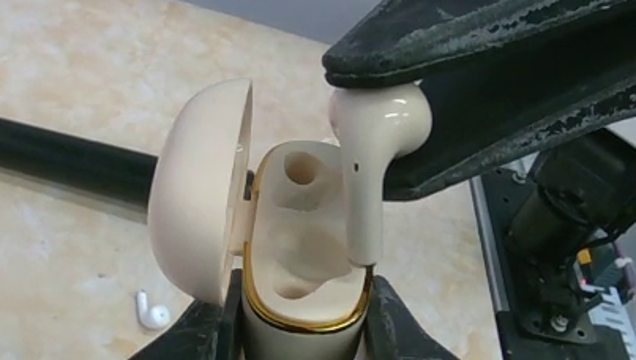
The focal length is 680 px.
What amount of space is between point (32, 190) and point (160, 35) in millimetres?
247

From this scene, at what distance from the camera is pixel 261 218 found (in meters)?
0.12

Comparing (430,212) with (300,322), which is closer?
(300,322)

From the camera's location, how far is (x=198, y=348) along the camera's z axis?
0.10 meters

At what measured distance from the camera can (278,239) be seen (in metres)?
0.12

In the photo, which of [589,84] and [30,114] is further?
[30,114]

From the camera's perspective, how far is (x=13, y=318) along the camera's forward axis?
41.4 cm

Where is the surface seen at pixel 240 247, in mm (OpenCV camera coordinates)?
(-14, 12, 121)

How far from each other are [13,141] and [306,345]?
431 mm

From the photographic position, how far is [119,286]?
455 millimetres

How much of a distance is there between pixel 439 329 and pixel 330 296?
1.404 ft

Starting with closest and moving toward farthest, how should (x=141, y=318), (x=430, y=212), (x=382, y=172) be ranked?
(x=382, y=172) < (x=141, y=318) < (x=430, y=212)

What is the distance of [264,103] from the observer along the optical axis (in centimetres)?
65.3

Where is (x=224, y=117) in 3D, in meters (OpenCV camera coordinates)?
(-0.017, -0.011, 0.124)

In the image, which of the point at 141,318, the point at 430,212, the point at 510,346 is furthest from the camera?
the point at 430,212

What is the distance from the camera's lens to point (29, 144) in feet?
1.58

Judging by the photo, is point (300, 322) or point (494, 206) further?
point (494, 206)

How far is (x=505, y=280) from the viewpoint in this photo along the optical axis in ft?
1.88

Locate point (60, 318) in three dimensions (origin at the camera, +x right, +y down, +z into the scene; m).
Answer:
(-0.164, 0.088, 0.425)

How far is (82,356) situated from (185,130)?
336 millimetres

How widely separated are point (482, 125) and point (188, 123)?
0.167 feet

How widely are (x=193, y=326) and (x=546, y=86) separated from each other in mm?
67

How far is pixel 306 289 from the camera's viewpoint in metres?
0.12
